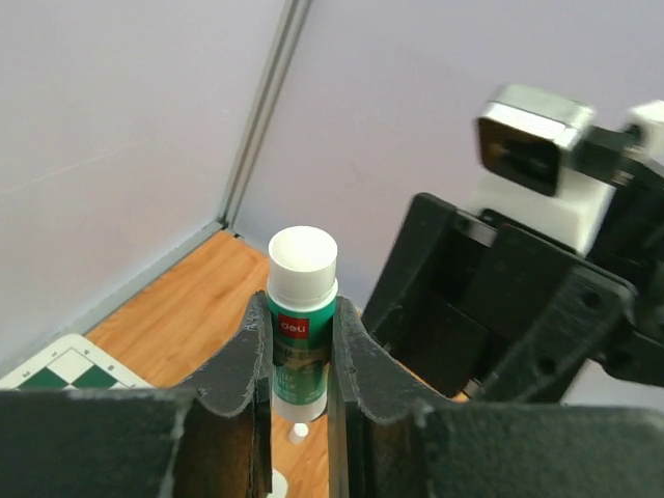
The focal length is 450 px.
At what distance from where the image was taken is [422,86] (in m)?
0.687

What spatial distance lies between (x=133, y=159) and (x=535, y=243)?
1.531 ft

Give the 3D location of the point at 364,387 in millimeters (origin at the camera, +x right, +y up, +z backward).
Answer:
(6, -24, -78)

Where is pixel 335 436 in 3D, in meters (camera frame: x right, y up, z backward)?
(0.001, -0.039, -0.092)

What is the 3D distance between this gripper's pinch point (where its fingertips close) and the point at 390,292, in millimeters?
79

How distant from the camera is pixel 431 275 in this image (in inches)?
8.81

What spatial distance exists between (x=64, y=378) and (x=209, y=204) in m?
0.396

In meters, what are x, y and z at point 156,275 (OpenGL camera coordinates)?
(-0.275, -0.041, -0.686)

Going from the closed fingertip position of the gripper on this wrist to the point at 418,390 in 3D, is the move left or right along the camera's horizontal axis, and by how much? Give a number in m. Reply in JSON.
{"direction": "right", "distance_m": 0.023}

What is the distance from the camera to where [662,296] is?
0.210 meters

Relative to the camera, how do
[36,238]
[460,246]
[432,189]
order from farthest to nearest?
[432,189] > [36,238] > [460,246]

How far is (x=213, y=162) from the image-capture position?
2.395 feet

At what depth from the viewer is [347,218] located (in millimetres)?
826

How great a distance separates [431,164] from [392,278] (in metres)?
0.552

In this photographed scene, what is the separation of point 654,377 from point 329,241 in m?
0.177

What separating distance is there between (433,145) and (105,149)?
0.480 metres

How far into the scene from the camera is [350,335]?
0.353 ft

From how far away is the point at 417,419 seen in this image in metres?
0.040

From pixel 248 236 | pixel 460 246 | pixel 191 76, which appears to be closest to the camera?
pixel 460 246

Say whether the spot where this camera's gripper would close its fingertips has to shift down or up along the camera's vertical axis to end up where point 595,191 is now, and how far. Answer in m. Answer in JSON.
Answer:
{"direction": "up", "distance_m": 0.043}

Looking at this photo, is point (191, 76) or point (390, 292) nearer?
point (390, 292)

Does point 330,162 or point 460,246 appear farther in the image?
point 330,162

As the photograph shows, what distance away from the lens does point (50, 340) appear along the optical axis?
1.751ft

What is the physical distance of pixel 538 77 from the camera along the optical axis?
63.7 centimetres

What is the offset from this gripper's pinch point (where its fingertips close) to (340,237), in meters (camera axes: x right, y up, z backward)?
(0.024, 0.041, -0.698)

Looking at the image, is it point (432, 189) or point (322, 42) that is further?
point (432, 189)

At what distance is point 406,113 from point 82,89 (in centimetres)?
47.3
